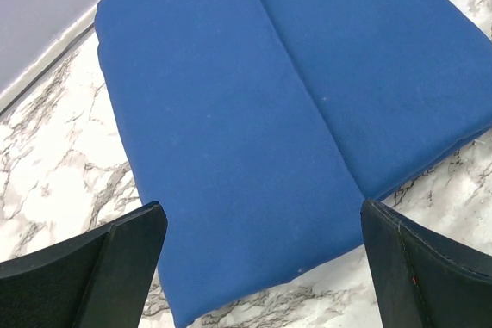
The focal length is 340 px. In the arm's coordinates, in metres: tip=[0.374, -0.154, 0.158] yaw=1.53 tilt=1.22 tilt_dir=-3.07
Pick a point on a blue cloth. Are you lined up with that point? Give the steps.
Blue cloth: pixel (284, 89)
Spot straight below the gripper: (298, 230)
Error right in the image ≈ -0.007 m
Error up in the image ≈ 0.100 m
Image right, in the arm's axes = (cos(yaw), sin(yaw)) = (cos(1.53), sin(1.53)) = (0.041, 0.999)
Image up, in the arm's axes = (-sin(yaw), cos(yaw)) = (-0.999, 0.041)
Move = error right * image right + error up * image up = -0.007 * (0.041, 0.999) + 0.100 * (-0.999, 0.041) = (-0.100, -0.003) m
Goal = tip + move = (0.374, -0.154) + (-0.100, -0.003) = (0.274, -0.157) m
Length of the move = sqrt((-0.100)^2 + (-0.003)^2) = 0.100 m
Lined up (within 0.02 m)? 0.100 >= 0.02, so no
